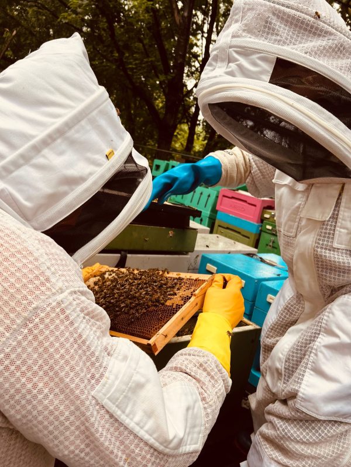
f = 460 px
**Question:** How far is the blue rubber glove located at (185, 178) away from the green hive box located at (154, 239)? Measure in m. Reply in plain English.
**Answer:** Estimated: 0.28m.

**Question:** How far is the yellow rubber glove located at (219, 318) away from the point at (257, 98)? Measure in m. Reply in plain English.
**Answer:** Estimated: 0.57m.

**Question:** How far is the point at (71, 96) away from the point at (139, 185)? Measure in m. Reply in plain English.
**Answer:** Estimated: 0.25m.

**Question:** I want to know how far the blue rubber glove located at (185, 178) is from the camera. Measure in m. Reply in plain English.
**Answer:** Roughly 1.59m from the viewpoint.

